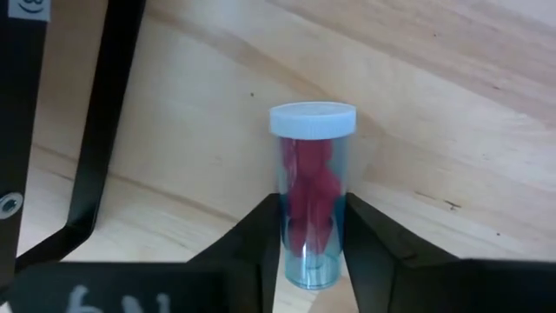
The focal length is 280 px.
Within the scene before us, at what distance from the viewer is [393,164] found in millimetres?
105

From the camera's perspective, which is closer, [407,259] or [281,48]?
[407,259]

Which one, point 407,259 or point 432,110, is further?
point 432,110

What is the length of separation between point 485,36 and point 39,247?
16.8 centimetres

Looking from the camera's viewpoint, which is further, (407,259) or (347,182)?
(347,182)

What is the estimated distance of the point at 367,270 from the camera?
76 mm

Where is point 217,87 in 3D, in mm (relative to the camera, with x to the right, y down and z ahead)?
(-22, -25, 97)

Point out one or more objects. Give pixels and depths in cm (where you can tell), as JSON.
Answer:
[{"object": "white cap", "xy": [314, 119], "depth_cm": 8.3}, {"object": "clear vial", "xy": [310, 188]}]

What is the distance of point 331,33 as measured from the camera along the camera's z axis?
0.091 metres

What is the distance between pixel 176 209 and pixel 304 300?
0.070 metres

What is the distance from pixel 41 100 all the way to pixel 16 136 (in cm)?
4.8

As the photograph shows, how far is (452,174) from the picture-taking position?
4.18 inches

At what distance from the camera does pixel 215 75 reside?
0.096m

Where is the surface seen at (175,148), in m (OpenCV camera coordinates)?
(-0.039, -0.004, 0.104)

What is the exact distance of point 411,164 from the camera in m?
0.105

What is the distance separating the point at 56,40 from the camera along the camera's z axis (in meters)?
0.093

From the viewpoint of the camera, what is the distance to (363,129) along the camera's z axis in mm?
101
